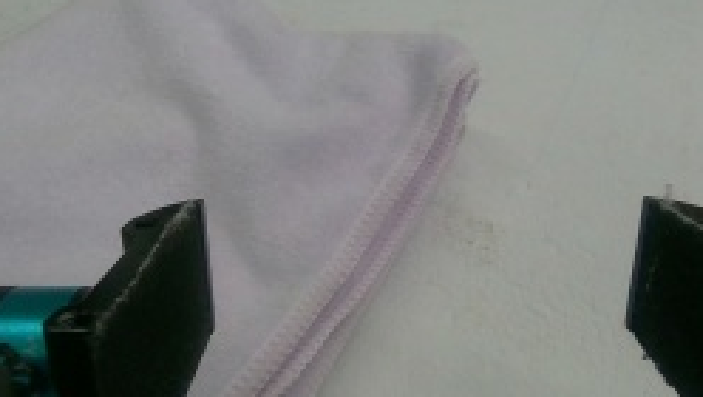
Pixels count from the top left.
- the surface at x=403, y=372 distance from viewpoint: 0.18 m
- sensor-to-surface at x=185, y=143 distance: 0.26 m
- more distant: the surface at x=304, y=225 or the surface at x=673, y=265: the surface at x=304, y=225
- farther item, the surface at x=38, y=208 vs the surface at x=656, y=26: the surface at x=656, y=26
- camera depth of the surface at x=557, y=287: 0.20 m
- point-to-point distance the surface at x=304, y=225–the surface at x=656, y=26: 0.24 m
